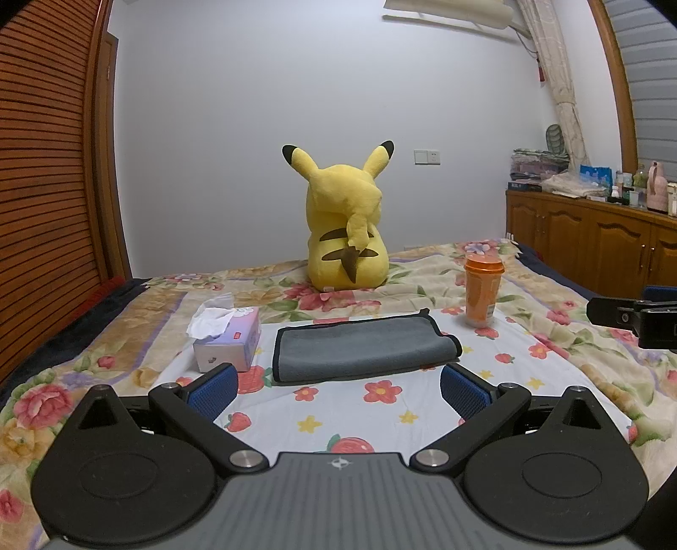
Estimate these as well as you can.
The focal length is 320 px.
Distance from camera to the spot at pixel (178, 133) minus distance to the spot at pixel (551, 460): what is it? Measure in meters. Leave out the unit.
1.5
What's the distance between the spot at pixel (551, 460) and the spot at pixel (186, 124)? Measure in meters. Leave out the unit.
2.0
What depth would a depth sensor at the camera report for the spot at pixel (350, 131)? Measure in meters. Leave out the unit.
1.7
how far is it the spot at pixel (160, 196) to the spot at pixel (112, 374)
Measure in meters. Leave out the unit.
1.5
